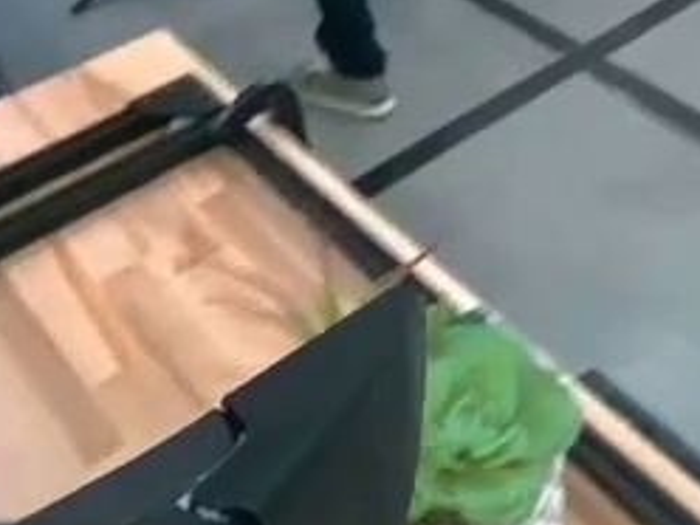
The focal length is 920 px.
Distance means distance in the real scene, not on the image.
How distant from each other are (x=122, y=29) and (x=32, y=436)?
82.47 inches

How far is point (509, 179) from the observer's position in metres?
1.939

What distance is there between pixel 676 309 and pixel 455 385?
4.414 ft

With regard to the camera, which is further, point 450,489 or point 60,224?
point 60,224

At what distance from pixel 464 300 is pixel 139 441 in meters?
0.217

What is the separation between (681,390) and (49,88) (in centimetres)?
111.1

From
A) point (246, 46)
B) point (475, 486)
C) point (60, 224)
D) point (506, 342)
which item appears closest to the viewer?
point (475, 486)

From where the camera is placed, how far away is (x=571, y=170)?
6.308ft

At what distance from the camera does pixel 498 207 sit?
1885 mm

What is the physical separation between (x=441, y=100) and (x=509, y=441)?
182.7cm

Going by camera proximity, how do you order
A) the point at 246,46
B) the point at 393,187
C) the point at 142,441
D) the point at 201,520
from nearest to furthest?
1. the point at 201,520
2. the point at 142,441
3. the point at 393,187
4. the point at 246,46

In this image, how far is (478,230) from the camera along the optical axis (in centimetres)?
184.9

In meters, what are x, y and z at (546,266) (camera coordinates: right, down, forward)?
(0.378, 0.009, 1.755)

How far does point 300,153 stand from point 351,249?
115 millimetres

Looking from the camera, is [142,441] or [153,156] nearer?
[142,441]

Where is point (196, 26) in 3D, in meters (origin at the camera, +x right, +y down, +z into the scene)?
(-0.392, -0.622, 2.509)

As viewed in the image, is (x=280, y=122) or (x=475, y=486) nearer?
(x=475, y=486)

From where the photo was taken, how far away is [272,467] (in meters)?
0.070

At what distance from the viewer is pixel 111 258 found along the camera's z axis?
72.2cm

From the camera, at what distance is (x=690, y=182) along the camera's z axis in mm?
1845

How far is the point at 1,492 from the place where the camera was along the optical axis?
0.603 meters

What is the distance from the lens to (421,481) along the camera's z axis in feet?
1.270

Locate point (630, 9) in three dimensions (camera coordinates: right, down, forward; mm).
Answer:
(728, -661, 2289)
